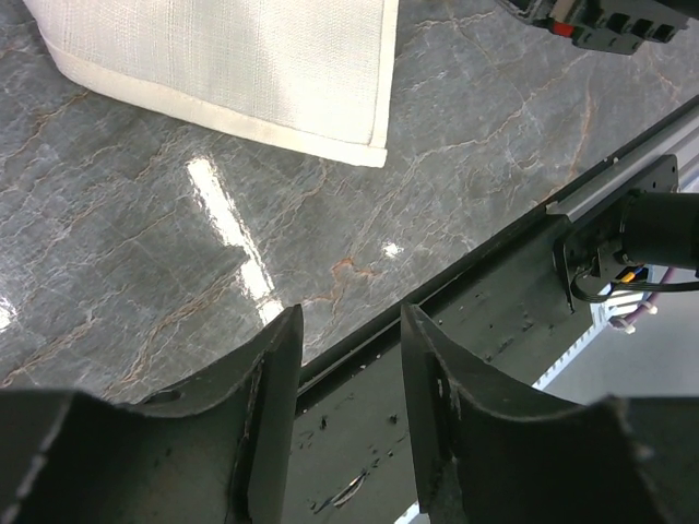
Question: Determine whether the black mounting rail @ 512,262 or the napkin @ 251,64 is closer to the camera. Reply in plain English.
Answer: The napkin is closest.

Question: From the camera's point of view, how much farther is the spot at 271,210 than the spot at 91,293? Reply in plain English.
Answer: It's 3.6 centimetres farther away.

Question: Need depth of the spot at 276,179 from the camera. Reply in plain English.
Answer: Roughly 20.8 centimetres.

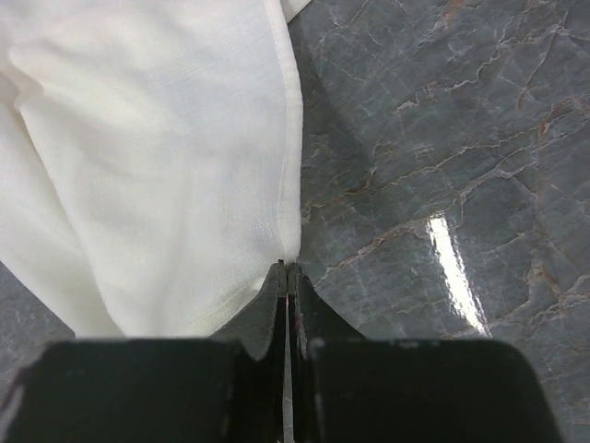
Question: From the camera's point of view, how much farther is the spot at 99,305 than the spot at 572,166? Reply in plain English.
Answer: It's 5.6 centimetres farther away.

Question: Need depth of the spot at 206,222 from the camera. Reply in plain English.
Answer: Roughly 23.0 centimetres.

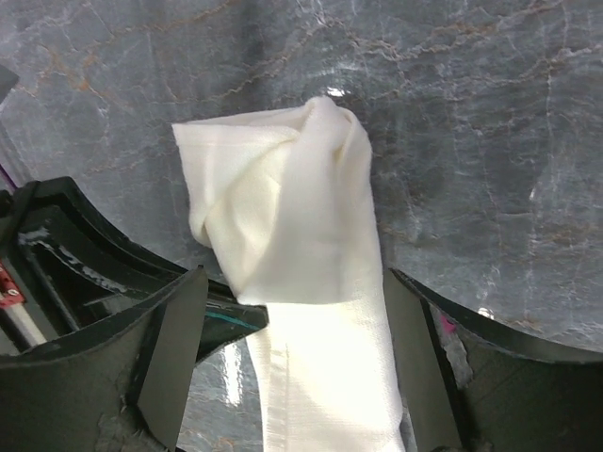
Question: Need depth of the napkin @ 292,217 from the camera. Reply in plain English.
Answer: Roughly 15.1 centimetres.

